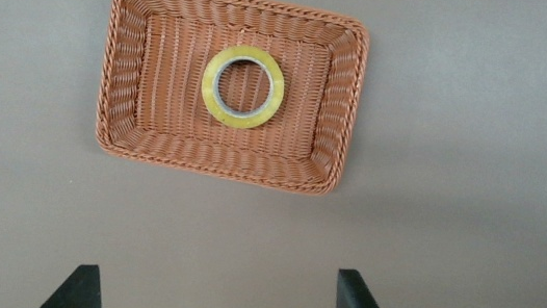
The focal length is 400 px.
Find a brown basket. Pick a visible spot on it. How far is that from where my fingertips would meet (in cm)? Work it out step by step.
Where the fingertips would meet: at (219, 291), depth: about 16.4 cm
Brown basket: at (171, 25), depth: about 58.7 cm
Ahead = object depth - fingertip depth = 58.7 - 16.4 = 42.3 cm
Right of the fingertips: about -9.7 cm
Down from the fingertips: about -22.7 cm
Distance = sqrt(ahead^2 + right^2 + down^2) = sqrt(42.3^2 + (-9.7)^2 + (-22.7)^2) = 49.0 cm
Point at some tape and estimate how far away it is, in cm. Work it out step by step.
Location: (231, 118)
Edges: (242, 45), (242, 127)
Apparent size = 127 - 45 = 82 px
Real size: about 11.1 cm
Depth = focal length * real size / apparent size = 400 * 11.1 / 82 = 54.1 cm
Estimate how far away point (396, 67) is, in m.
0.595
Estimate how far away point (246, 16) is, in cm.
55.2
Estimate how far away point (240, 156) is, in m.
0.596
